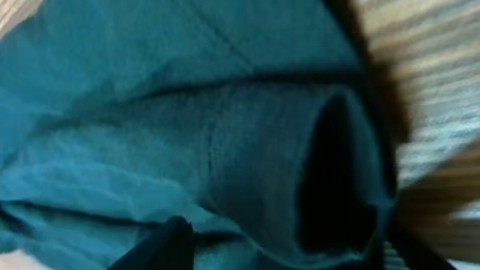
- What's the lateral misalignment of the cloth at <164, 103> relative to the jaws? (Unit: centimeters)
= left: 2.9
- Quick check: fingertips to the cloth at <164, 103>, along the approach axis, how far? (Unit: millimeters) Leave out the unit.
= 18
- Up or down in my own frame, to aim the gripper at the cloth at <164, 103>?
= up
